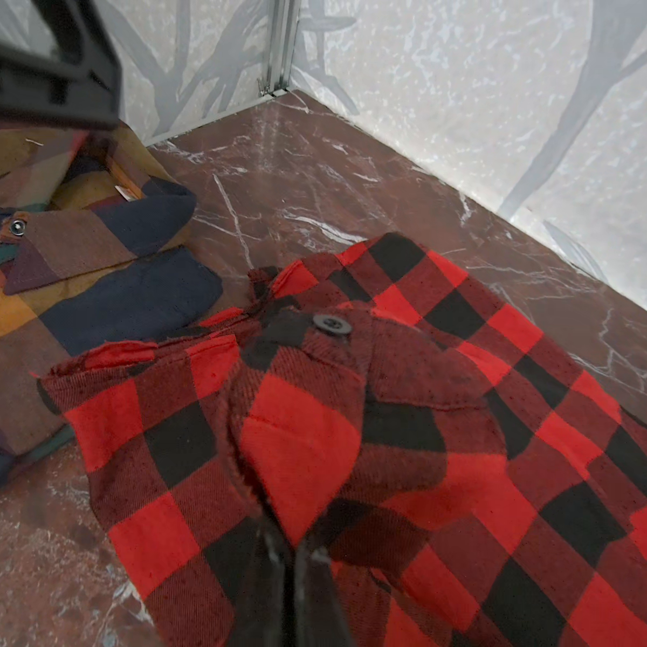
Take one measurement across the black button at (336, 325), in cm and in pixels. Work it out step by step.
Physical span ≈ 1.2 cm
Edge pixels: (312, 318), (350, 330)
Apparent span = √((350 − 312)² + (330 − 318)²) = 40 px
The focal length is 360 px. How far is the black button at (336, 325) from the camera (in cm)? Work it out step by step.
Distance from the camera = focal length × physical span / apparent span = 360 × 1.2 / 40 = 10.8 cm
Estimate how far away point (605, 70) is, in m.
0.351
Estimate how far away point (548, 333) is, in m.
0.349
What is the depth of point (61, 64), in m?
0.065
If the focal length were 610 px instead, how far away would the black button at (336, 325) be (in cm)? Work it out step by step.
Distance from the camera = focal length × physical span / apparent span = 610 × 1.2 / 40 = 18.3 cm
